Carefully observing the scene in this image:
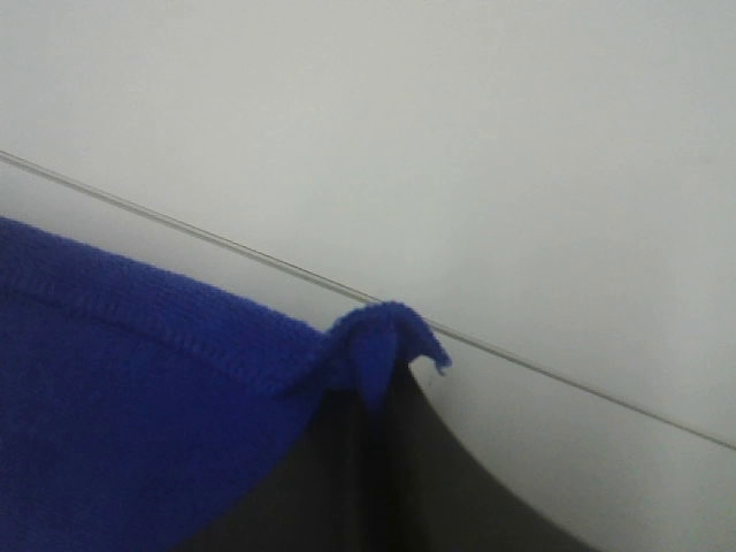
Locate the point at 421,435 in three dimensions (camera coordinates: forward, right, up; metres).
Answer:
(0.087, 0.008, -0.027)

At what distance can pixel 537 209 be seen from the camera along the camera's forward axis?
8.84 inches

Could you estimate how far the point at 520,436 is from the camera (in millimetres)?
191

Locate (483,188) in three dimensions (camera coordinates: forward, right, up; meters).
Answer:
(0.227, 0.045, 0.027)

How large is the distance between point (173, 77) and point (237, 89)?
0.086 ft

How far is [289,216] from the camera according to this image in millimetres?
213

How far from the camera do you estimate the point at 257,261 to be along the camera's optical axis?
206 millimetres

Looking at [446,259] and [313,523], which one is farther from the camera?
[446,259]

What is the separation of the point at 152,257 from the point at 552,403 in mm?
147

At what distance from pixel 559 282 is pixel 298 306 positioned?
96 millimetres

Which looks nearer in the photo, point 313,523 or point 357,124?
point 313,523

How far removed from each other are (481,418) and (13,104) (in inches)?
8.24

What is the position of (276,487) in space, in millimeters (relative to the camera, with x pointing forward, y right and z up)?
(74, -12, -29)

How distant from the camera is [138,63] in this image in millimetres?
238

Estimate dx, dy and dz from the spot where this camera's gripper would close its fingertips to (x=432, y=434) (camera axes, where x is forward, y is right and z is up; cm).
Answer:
(-3.2, 1.0, 0.4)

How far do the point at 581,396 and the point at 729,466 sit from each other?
0.173 ft

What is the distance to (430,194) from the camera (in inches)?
8.81

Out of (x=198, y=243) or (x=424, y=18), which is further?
(x=424, y=18)

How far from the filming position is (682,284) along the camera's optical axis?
0.696ft

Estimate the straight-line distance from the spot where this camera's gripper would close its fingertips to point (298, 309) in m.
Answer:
0.084

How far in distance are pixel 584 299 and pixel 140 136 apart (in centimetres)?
17.8

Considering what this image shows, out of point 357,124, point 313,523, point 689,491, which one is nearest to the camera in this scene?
point 313,523

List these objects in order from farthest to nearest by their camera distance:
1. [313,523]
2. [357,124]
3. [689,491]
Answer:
1. [357,124]
2. [689,491]
3. [313,523]

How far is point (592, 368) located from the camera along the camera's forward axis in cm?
20.0

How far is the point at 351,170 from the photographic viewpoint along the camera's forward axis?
0.738ft

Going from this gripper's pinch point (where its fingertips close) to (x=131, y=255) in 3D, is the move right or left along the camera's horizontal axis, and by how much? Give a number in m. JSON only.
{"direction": "left", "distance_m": 0.083}

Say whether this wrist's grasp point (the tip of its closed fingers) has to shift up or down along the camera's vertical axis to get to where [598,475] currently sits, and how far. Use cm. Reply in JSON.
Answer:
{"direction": "down", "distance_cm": 4.0}
